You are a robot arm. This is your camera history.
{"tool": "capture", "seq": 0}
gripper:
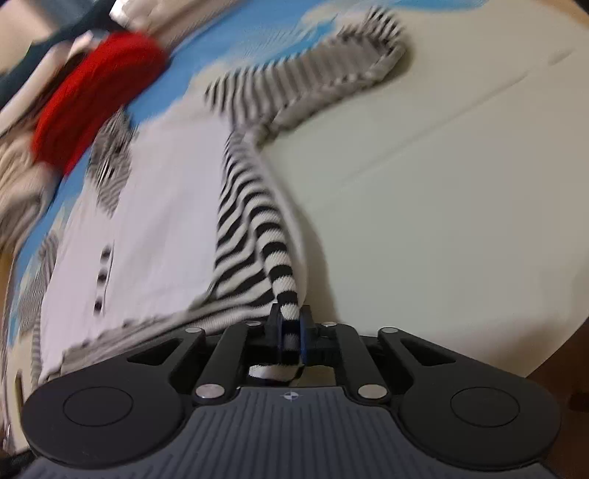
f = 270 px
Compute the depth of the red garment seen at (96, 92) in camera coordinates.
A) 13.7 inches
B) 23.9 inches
B) 23.9 inches
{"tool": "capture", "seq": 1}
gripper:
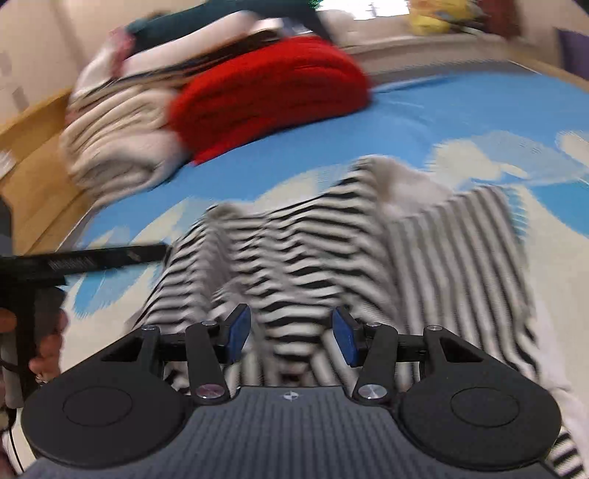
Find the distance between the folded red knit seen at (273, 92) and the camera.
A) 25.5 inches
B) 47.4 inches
A) 25.5 inches
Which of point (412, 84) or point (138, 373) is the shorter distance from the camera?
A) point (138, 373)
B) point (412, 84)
A) point (138, 373)
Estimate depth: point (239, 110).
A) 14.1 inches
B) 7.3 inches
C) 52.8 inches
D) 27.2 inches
D) 27.2 inches
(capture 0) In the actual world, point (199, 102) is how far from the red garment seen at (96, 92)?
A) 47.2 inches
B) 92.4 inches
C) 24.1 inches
C) 24.1 inches
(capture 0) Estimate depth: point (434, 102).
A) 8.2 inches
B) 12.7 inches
A) 8.2 inches
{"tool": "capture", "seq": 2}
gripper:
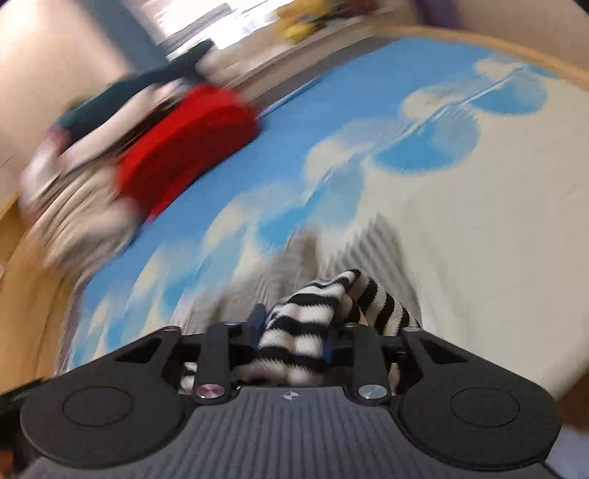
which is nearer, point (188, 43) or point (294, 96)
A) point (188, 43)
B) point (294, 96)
B) point (294, 96)
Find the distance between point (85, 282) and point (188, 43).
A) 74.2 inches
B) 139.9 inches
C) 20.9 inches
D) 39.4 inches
A) 74.2 inches
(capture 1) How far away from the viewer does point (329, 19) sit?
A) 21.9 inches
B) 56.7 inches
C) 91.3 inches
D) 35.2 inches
D) 35.2 inches
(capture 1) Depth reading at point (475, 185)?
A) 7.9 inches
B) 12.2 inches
B) 12.2 inches
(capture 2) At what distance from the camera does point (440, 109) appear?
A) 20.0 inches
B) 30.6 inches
A) 20.0 inches
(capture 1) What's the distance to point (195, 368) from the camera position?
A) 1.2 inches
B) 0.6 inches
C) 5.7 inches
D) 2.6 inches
D) 2.6 inches
